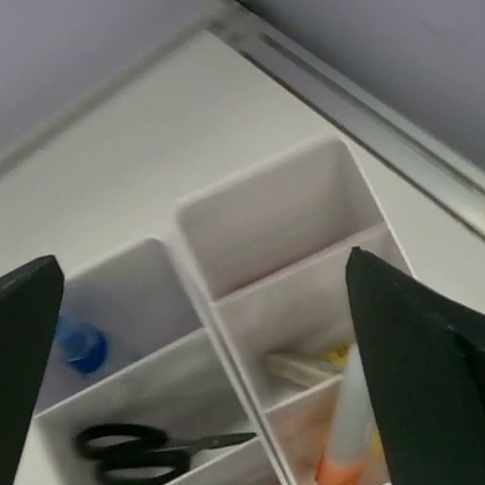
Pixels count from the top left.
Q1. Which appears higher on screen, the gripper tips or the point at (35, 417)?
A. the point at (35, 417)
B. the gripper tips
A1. B.

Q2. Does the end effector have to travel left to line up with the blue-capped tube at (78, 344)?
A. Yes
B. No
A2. A.

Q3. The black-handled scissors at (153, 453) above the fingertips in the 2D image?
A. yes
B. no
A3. B.

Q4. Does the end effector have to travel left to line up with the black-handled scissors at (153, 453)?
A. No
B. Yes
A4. B.

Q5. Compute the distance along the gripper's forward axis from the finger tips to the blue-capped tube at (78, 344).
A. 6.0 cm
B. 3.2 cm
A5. B.

